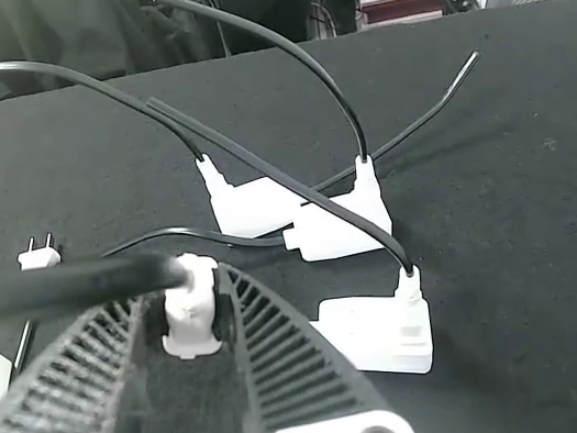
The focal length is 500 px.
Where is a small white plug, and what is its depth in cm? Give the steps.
Position in the image: (189, 304)
Edge pixels: (165, 306), (214, 306)
Apparent size = 214 - 165 = 49 px
Physical size ≈ 1.2 cm
Depth = focal length × physical size / apparent size = 500 × 1.2 / 49 = 12.2 cm
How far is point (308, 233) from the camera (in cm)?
26.8
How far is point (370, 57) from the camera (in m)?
0.375
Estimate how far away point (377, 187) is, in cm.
24.8
